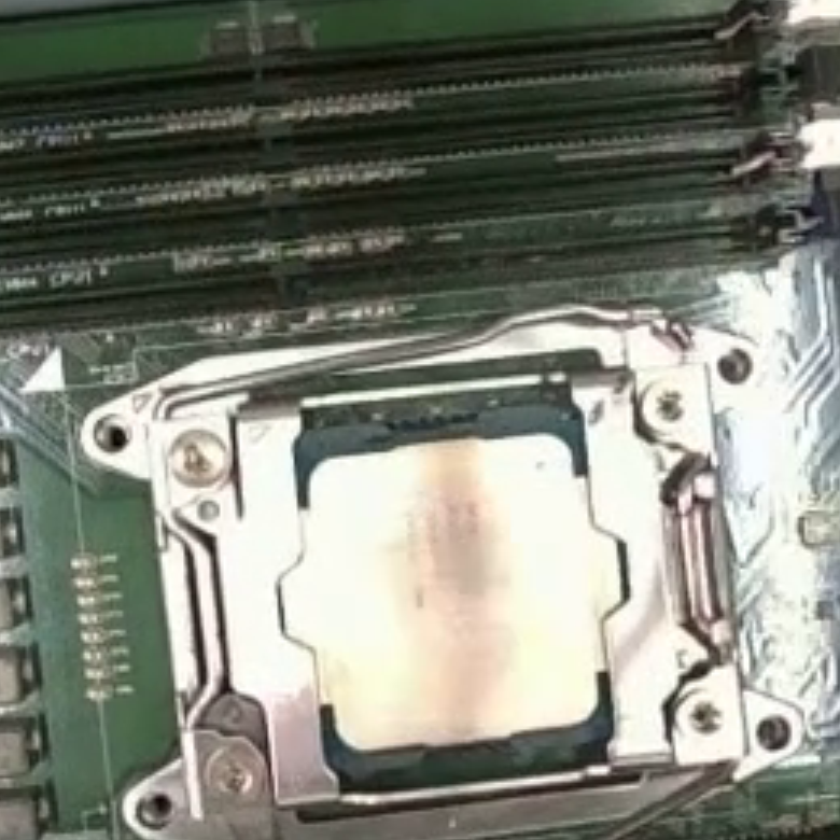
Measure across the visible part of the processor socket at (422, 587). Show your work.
Actual size ≈ 8.3 cm
Opposite edges: (170, 623), (723, 546)
Apparent size = √((723 - 170)² + (623 - 546)²) = 558 px
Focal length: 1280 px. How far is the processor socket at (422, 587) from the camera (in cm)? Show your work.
Distance from the camera = focal length × actual size / apparent size = 1280 × 8.3 / 558 = 19.0 cm
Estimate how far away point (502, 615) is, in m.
0.19
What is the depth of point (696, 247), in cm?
19.5
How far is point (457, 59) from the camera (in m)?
0.19
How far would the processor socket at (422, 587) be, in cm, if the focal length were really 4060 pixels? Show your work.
Distance from the camera = focal length × actual size / apparent size = 4060 × 8.3 / 558 = 60.4 cm
